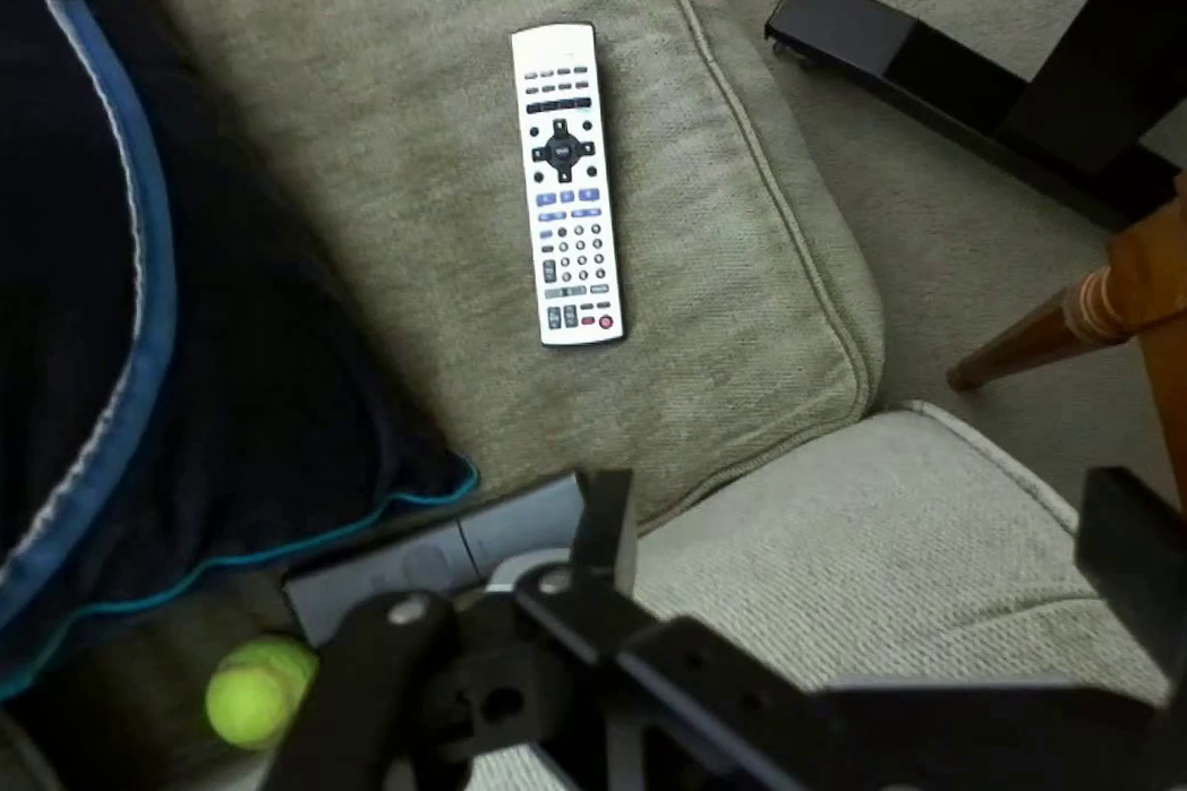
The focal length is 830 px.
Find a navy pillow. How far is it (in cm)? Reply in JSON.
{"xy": [204, 436], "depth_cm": 37.7}
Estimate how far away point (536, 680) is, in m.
0.11
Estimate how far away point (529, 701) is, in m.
0.11
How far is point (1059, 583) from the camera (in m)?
0.29
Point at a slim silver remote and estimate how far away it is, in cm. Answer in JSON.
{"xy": [556, 70], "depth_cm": 50.2}
